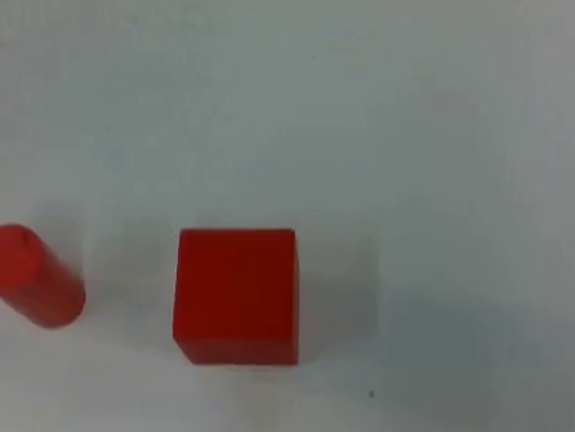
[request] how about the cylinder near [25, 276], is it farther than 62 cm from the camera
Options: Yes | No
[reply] No
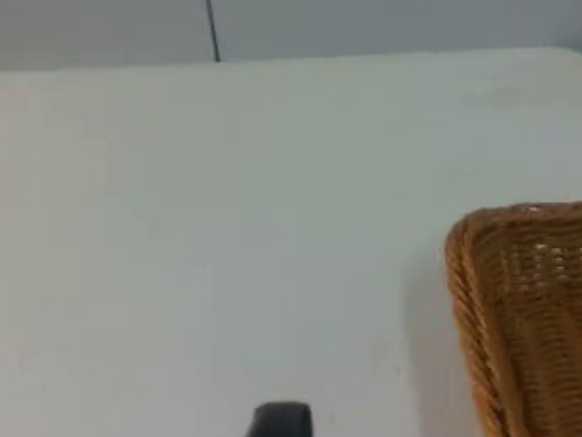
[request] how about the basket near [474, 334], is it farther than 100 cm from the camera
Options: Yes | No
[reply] No
